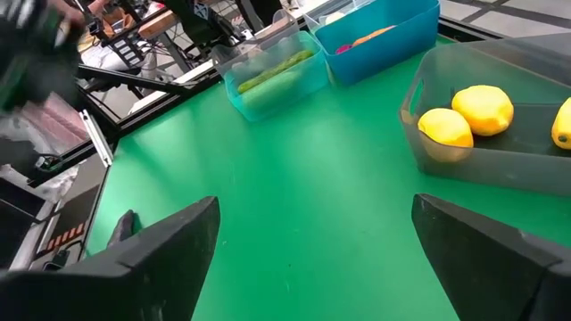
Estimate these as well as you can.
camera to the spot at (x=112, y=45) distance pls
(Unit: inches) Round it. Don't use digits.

eighty-six inches

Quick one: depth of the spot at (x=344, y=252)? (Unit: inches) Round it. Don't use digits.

twelve inches

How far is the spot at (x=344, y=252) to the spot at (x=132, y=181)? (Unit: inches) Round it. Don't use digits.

nineteen inches

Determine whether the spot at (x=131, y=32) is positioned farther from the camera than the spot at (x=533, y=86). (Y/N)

Y

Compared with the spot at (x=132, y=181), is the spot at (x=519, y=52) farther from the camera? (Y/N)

N

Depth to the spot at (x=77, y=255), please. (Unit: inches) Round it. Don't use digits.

twenty inches

